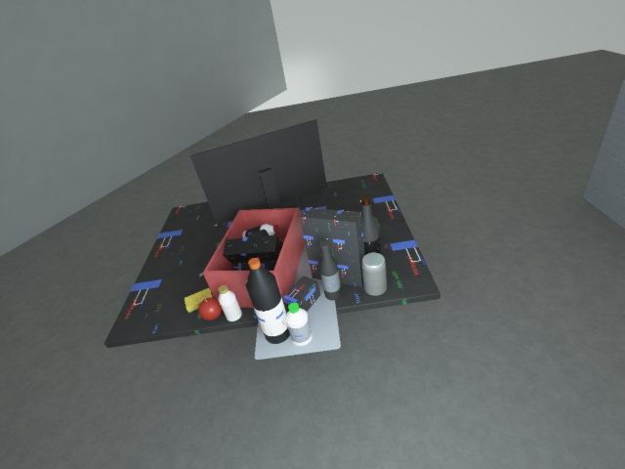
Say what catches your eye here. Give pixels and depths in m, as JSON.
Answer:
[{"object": "bottle", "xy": [229, 304], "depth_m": 1.179}, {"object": "box", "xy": [303, 293], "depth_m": 1.181}]

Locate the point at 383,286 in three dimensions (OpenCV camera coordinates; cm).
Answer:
(23.9, 17.7, 119.5)

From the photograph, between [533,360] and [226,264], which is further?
[533,360]

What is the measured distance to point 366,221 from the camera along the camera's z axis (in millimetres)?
1185

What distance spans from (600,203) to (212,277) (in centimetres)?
250.9

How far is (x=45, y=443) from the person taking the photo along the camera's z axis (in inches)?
64.53

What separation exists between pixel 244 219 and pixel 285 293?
0.43 metres

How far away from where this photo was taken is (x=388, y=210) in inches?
63.57

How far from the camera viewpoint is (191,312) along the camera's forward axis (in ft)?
4.23

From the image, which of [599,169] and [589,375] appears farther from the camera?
[599,169]

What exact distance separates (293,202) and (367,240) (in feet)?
2.23

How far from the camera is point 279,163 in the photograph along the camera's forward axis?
5.017 feet

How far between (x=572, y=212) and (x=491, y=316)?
113.2 centimetres

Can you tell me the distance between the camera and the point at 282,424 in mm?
1536

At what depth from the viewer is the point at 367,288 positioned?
3.958 ft

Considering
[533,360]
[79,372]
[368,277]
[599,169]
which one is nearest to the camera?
[368,277]

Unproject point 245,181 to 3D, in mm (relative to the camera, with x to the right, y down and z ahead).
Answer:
(-287, -228, 1514)

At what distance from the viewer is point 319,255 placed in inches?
48.88
